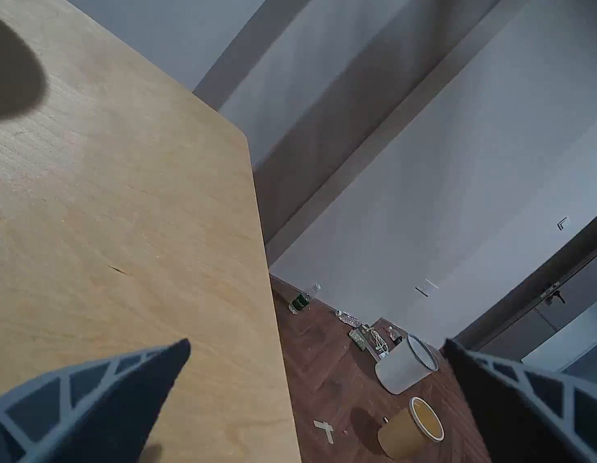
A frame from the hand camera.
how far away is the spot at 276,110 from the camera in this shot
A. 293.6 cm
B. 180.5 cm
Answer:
B. 180.5 cm
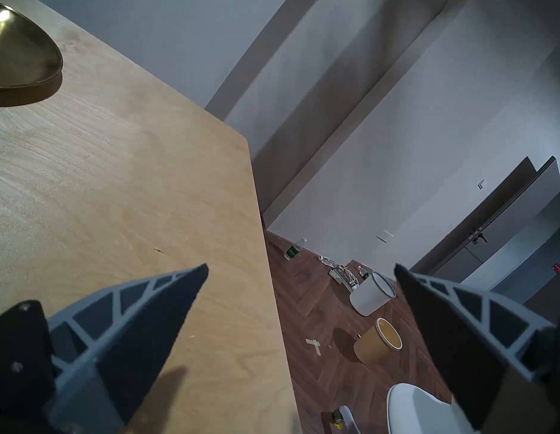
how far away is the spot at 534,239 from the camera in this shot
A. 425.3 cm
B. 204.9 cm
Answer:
A. 425.3 cm
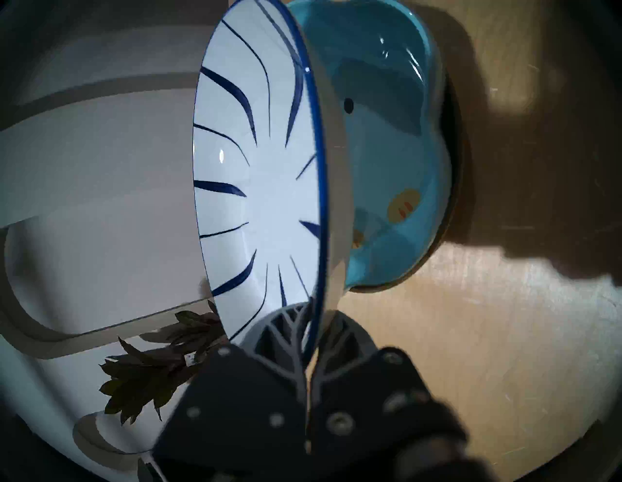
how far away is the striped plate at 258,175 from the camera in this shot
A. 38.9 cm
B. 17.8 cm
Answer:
B. 17.8 cm
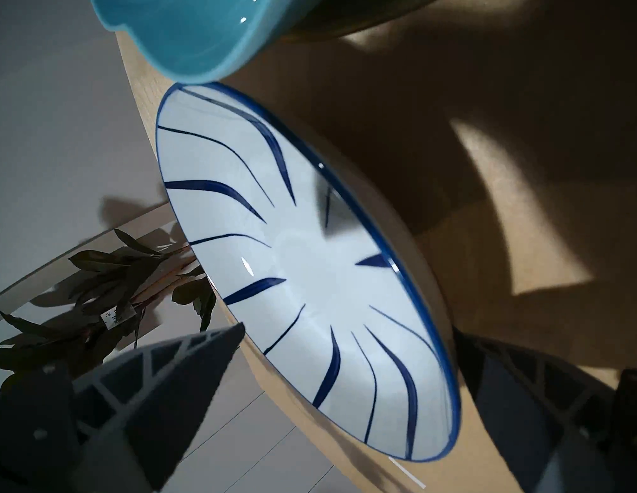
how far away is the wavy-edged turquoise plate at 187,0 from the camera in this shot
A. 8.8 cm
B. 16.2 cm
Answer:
A. 8.8 cm
